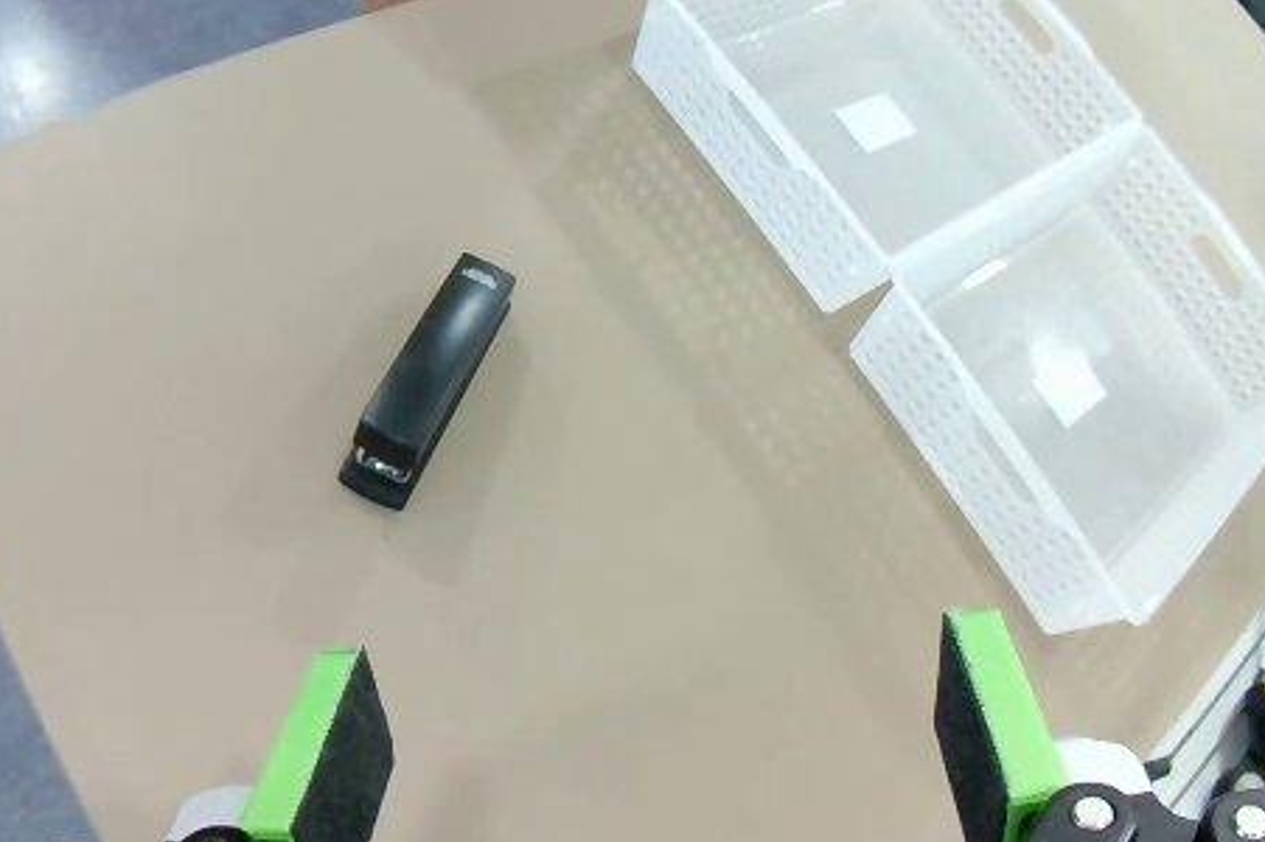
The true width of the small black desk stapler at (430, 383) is 3 cm.
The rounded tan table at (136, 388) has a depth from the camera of 44 cm.
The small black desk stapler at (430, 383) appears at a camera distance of 42 cm.
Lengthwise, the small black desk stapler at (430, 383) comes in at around 12 cm.
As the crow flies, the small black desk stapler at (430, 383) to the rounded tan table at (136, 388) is 14 cm.
